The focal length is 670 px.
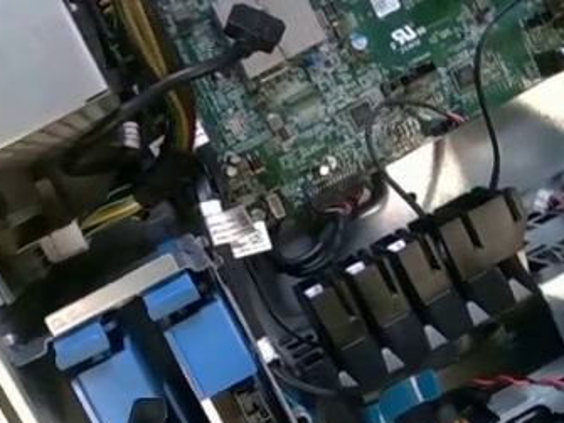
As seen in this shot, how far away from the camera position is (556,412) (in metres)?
0.29

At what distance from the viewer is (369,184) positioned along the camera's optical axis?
363 mm

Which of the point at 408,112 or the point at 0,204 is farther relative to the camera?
the point at 408,112

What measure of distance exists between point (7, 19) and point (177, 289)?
93 mm

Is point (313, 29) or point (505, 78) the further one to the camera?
point (505, 78)

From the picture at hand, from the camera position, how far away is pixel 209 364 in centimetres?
20.9

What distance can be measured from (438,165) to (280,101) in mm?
96

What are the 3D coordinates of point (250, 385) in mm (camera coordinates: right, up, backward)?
(-11, -58, -220)

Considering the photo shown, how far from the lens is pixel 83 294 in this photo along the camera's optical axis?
20.3 cm

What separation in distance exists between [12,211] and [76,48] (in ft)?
0.26

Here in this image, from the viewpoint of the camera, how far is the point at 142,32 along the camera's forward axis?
9.96 inches

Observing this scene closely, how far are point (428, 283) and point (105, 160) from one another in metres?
0.16

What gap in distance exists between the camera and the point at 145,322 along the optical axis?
0.719 ft

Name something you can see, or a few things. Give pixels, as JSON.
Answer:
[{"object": "blue carrier", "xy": [177, 361]}]

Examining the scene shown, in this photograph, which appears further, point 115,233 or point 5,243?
point 115,233

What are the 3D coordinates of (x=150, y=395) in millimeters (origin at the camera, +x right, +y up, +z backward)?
(-42, -59, -207)

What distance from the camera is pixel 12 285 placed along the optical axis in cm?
21.0

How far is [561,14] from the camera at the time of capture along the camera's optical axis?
14.74 inches
